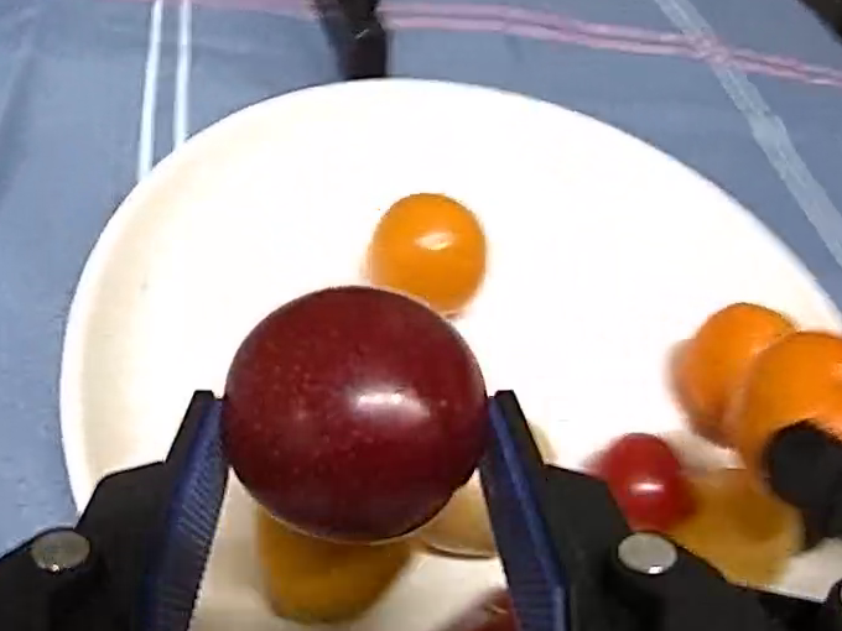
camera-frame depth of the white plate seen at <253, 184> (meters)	0.239
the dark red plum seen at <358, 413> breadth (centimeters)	4.1
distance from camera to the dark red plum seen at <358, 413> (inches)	4.1
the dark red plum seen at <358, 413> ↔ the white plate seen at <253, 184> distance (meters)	0.143
